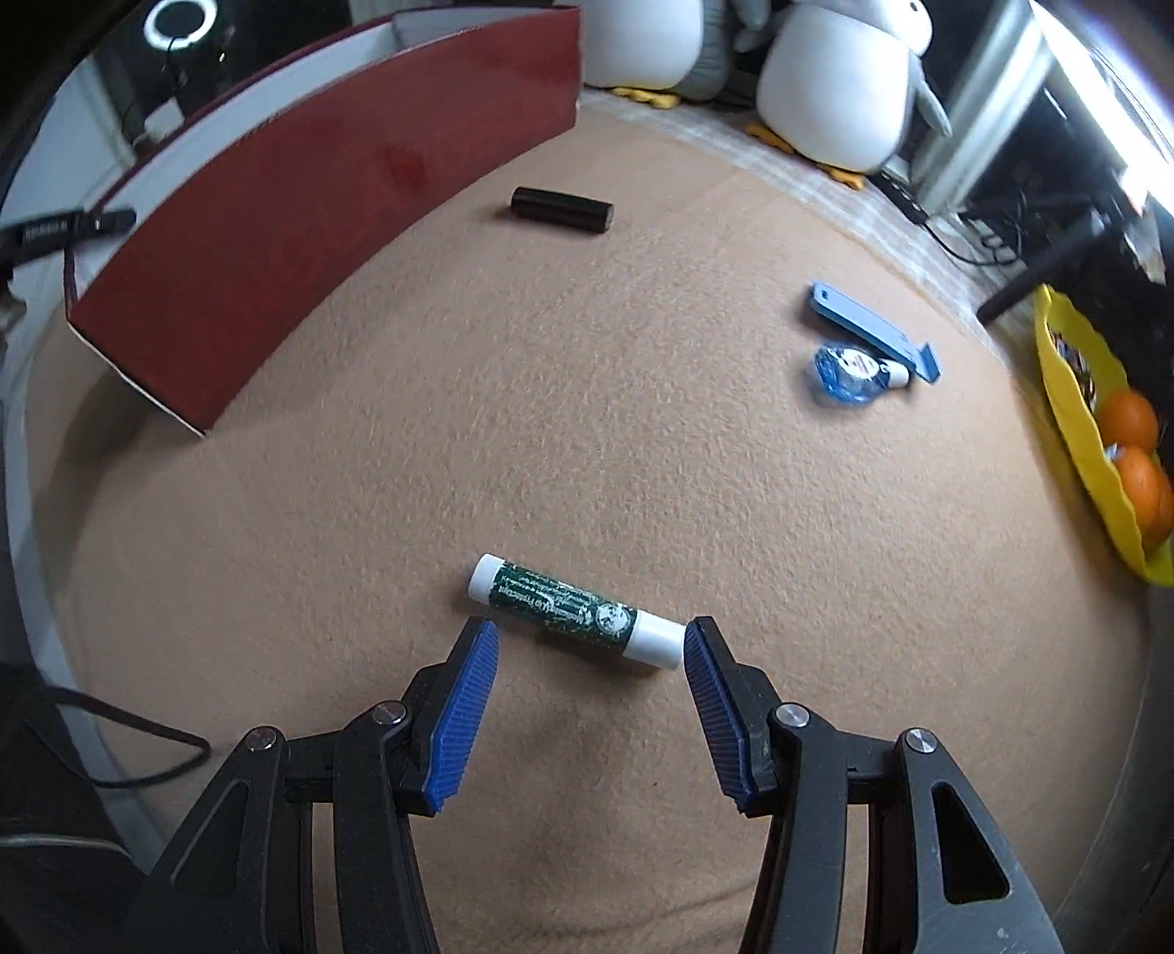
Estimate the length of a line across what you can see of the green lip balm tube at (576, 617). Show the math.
True span ≈ 1.5 cm
Edges: (570, 635), (586, 590)
Apparent span = √((586 − 570)² + (635 − 590)²) = 48 px
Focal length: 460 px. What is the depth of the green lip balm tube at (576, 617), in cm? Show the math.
Distance = focal length × true span / apparent span = 460 × 1.5 / 48 = 14.4 cm
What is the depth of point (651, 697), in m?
0.141
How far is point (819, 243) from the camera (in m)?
0.216
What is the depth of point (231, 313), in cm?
13.6
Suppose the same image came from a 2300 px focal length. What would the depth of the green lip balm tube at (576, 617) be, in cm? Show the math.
Distance = focal length × true span / apparent span = 2300 × 1.5 / 48 = 71.9 cm
